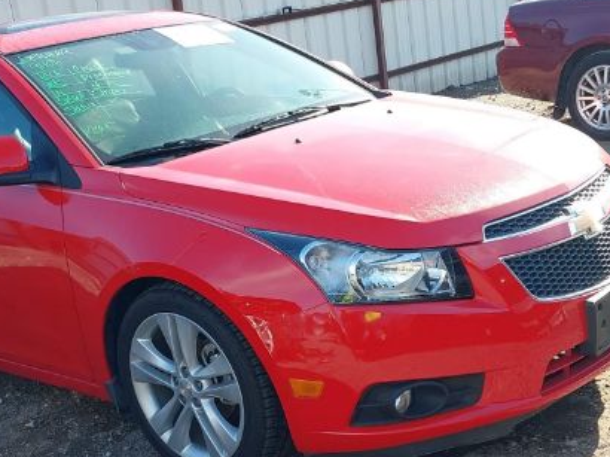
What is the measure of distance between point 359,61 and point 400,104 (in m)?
8.43

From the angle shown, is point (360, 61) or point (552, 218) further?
point (360, 61)

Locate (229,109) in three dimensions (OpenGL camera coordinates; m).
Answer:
(-0.31, 0.49, -4.58)

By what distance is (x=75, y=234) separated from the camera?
407 centimetres

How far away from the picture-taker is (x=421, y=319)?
346 centimetres

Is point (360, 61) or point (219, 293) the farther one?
point (360, 61)

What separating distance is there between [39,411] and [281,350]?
1843 millimetres

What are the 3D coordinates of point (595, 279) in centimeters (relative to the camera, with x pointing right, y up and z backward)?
(99, -18, -381)

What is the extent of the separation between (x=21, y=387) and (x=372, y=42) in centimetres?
882

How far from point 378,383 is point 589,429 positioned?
99 cm

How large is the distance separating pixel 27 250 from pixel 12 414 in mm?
1062

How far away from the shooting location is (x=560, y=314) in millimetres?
3623

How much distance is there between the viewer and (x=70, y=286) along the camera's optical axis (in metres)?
4.14

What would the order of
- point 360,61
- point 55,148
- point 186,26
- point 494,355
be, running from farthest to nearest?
point 360,61, point 186,26, point 55,148, point 494,355

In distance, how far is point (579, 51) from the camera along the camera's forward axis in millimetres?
9146

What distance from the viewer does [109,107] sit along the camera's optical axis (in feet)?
14.5

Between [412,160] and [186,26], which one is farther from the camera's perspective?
[186,26]

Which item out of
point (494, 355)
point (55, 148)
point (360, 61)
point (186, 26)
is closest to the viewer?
point (494, 355)

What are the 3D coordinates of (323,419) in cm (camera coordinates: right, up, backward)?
(6, -62, -358)

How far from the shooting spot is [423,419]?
356cm

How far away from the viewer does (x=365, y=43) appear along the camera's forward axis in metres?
13.2

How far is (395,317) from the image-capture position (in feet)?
11.3

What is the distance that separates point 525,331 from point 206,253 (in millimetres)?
1075
